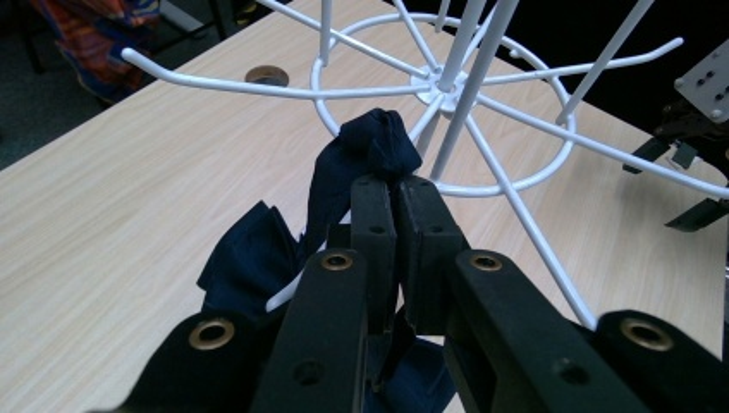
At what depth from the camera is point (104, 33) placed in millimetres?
787

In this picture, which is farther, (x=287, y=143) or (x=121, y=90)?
(x=121, y=90)

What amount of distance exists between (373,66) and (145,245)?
0.329m

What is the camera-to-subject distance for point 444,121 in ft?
1.435

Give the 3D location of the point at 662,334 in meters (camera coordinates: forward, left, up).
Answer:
(0.059, -0.048, -0.020)

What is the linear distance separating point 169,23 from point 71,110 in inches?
18.79

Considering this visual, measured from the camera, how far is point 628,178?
17.13 inches

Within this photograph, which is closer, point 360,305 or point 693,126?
point 360,305

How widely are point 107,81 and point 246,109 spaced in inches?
27.78

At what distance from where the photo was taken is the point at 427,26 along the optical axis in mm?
542

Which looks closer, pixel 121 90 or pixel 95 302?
pixel 95 302

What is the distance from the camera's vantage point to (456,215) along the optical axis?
36.6 cm

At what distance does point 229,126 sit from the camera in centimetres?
38.4

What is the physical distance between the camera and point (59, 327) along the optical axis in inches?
10.27

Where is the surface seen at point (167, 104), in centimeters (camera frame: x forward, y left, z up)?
(38.7, 20.6, 10.7)

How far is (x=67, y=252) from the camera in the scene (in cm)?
29.0

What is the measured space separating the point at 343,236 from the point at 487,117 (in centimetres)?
40.8
